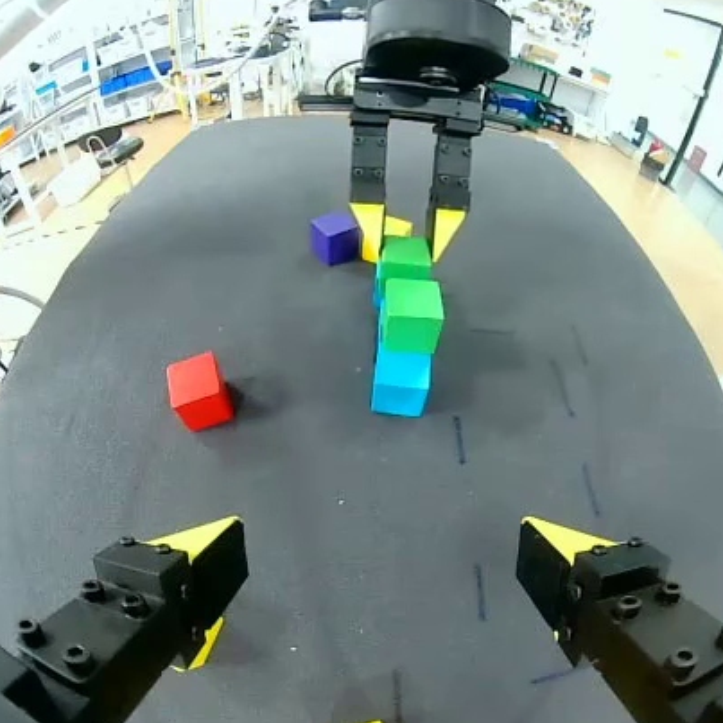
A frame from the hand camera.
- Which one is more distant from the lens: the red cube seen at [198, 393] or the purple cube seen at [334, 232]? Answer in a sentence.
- That's the purple cube.
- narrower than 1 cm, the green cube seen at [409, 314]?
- No
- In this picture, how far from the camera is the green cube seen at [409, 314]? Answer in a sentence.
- The green cube seen at [409, 314] sits about 19.0 cm away.
